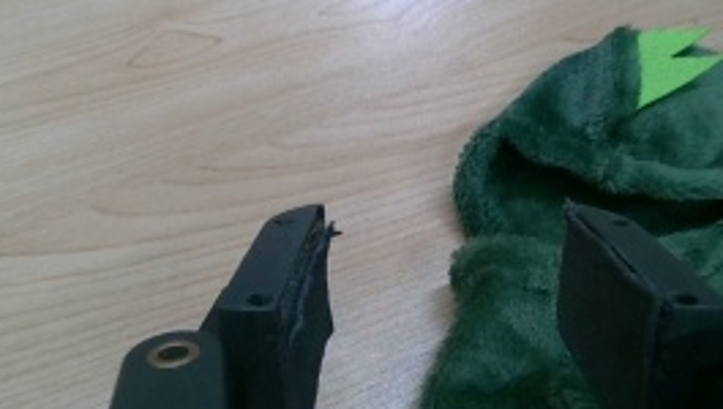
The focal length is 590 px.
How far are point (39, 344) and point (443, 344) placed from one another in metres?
0.10

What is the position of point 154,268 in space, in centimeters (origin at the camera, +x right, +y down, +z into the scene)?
(-5.5, 1.7, 16.0)

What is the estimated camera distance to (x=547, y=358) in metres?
0.13

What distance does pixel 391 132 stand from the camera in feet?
0.62

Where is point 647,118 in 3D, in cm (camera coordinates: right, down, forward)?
(8.0, -2.4, 16.1)

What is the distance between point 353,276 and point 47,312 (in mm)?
78

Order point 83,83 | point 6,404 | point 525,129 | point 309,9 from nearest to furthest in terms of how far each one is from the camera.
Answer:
point 6,404, point 525,129, point 83,83, point 309,9

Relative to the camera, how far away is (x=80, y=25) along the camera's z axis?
8.18 inches

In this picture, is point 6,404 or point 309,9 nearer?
point 6,404

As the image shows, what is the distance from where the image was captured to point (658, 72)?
0.553 ft

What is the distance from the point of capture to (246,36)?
21.0 centimetres

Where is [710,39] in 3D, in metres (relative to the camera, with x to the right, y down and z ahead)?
(0.135, -0.064, 0.224)

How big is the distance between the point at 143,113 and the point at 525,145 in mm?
117

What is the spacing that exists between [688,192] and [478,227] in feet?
0.19

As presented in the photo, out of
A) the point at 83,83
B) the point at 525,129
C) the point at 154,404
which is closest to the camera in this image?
the point at 154,404

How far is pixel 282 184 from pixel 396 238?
3.8cm

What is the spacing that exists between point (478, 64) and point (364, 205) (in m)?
0.07

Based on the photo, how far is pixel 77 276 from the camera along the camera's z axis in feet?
0.52

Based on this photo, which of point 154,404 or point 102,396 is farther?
point 102,396

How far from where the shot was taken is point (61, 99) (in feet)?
0.62

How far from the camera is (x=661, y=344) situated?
0.07m

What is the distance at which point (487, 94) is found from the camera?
0.663 feet

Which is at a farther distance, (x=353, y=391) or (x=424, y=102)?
(x=424, y=102)
